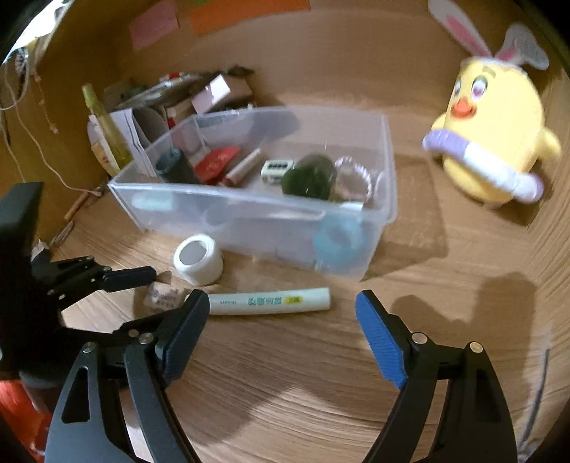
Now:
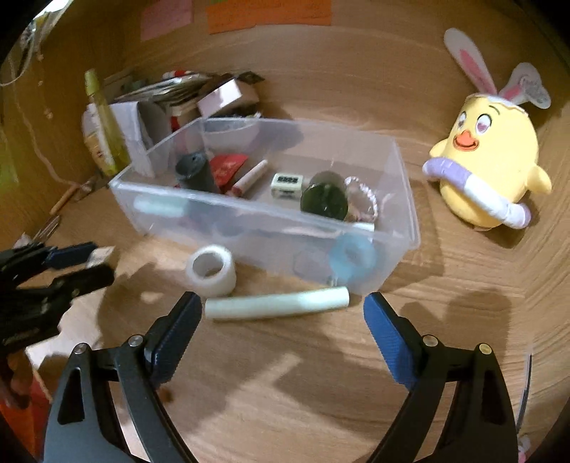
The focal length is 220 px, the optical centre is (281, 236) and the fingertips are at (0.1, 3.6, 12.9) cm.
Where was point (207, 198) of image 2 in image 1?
[195, 190]
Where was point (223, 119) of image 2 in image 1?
[215, 114]
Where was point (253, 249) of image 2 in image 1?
[240, 237]
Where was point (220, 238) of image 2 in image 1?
[209, 227]
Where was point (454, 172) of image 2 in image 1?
[451, 142]
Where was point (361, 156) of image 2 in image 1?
[353, 136]
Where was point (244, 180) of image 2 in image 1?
[236, 171]
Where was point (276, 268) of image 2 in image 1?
[262, 253]
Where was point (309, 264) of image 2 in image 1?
[294, 248]
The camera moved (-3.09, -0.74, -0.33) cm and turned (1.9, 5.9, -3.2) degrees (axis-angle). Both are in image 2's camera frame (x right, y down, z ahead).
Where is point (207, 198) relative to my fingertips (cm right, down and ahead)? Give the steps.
Match in image 1: (195, 190)
Lens distortion: too large to triangulate
Depth ≈ 13.6 cm
Right of the camera ≈ -4.8 cm
Down from the camera ≈ -2.4 cm
Offset = (right, down, depth) − fingertips = (-4.8, -2.4, 13.6) − (0.1, 3.6, 12.9) = (-4.9, -6.0, 0.7) cm
Would closing now pinch that exact spot? no
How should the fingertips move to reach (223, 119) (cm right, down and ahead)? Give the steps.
Match in image 1: (215, 114)
Lens distortion: too large to triangulate
Depth ≈ 25.2 cm
Right of the camera ≈ -7.6 cm
Down from the camera ≈ -15.3 cm
Offset = (right, down, depth) − fingertips = (-7.6, -15.3, 25.2) − (0.1, 3.6, 12.9) = (-7.7, -18.9, 12.3) cm
Would closing now pinch that exact spot? no
